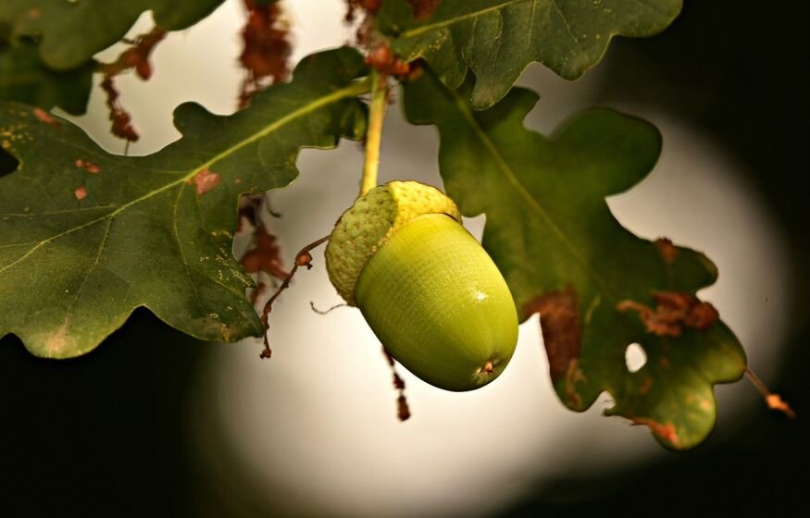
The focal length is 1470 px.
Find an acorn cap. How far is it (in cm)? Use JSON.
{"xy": [378, 228], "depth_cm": 18.1}
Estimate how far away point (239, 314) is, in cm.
17.0
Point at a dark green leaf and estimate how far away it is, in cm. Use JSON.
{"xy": [582, 252], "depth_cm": 20.3}
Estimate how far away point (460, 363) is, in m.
0.170
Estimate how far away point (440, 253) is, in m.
0.175
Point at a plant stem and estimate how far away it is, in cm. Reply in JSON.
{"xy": [374, 130], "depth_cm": 19.0}
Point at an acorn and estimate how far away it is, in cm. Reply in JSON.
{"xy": [424, 285], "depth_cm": 17.3}
